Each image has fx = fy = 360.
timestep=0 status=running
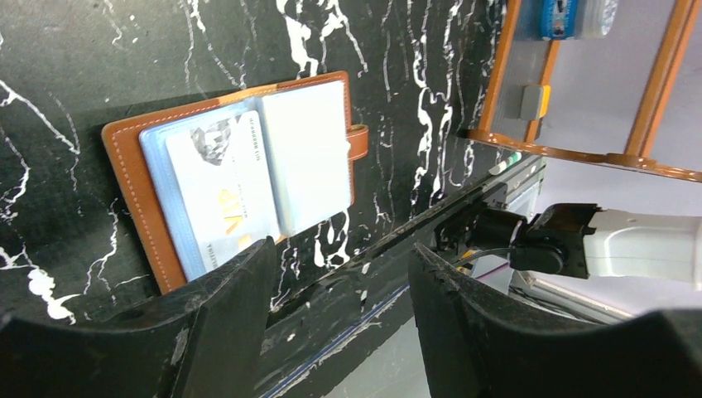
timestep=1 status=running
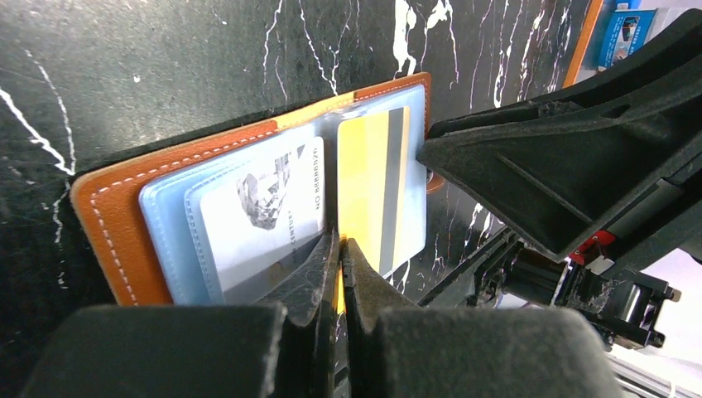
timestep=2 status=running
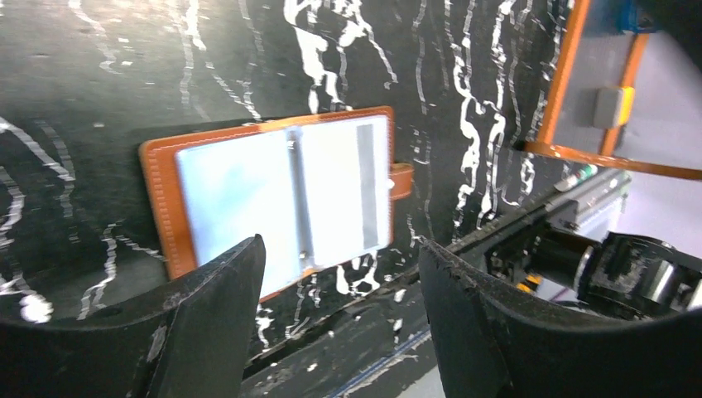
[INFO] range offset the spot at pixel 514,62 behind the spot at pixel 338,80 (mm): 103
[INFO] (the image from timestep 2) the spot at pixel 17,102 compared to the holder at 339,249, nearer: spot at pixel 17,102
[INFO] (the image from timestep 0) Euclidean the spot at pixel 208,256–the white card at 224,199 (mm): 33
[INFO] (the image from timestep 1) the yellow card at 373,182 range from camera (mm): 154
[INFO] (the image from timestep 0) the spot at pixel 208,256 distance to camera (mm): 197
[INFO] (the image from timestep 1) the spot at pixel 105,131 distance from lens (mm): 84
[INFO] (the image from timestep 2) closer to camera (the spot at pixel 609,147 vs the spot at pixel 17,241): spot at pixel 17,241
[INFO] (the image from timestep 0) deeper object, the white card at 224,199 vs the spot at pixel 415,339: spot at pixel 415,339
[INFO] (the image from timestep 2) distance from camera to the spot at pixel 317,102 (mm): 215
